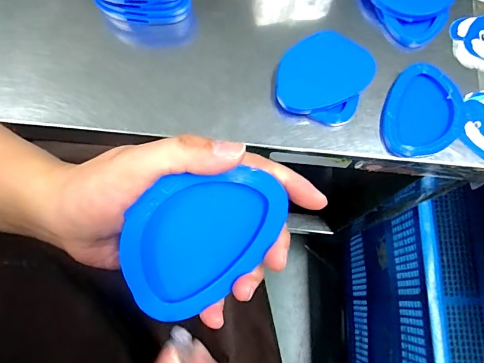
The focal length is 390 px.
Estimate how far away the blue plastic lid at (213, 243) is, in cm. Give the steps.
Endpoints: (120, 235), (279, 235)
Real size ≈ 8.4 cm
Size in the image = 279 - 120 = 159 px
Distance from the camera = focal length * real size / size in the image = 390 * 8.4 / 159 = 20.6 cm
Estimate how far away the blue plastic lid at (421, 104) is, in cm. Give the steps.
Endpoints: (420, 62), (420, 157)
Real size ≈ 9.0 cm
Size in the image = 157 - 62 = 95 px
Distance from the camera = focal length * real size / size in the image = 390 * 9.0 / 95 = 36.9 cm
